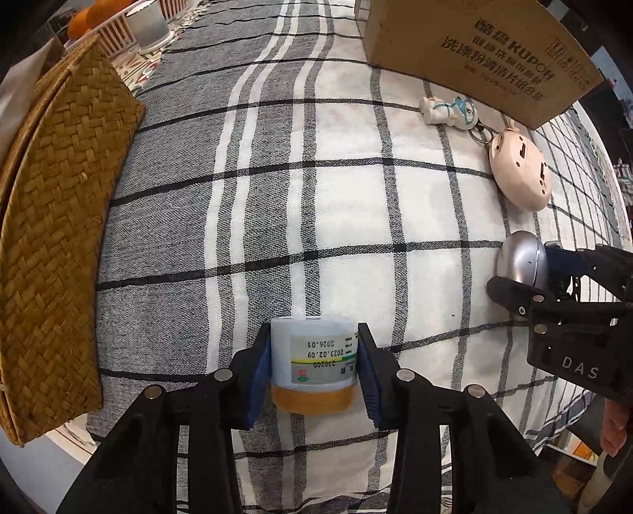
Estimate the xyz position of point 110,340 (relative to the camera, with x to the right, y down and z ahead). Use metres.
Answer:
(-0.132, 0.047, 0.112)

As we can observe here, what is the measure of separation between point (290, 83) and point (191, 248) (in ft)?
0.460

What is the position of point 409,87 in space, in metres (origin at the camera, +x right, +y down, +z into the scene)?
(0.082, -0.155, 0.154)

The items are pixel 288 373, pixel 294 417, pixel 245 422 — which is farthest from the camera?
pixel 294 417

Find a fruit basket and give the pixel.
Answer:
(114,27)

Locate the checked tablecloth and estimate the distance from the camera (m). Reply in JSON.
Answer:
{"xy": [317, 217], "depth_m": 0.133}

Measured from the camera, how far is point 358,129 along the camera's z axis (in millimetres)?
143

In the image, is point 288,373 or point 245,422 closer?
point 245,422

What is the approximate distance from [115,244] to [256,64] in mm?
178

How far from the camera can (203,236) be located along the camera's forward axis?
0.127 m

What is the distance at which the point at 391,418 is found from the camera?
0.064 meters

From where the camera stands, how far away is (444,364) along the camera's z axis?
0.127m

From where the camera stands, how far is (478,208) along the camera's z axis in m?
0.143

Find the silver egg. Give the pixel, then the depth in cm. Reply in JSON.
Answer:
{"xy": [518, 257], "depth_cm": 11.7}

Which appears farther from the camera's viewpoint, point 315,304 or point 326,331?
point 315,304

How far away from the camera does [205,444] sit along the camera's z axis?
0.158 ft

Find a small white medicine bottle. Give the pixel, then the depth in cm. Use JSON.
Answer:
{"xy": [314, 355], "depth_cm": 9.3}

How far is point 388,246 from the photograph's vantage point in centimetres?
13.4

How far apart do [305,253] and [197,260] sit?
0.199 ft

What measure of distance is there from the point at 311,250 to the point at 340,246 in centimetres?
1.6

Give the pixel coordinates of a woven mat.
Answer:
[51,222]

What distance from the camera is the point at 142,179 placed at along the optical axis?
128 millimetres
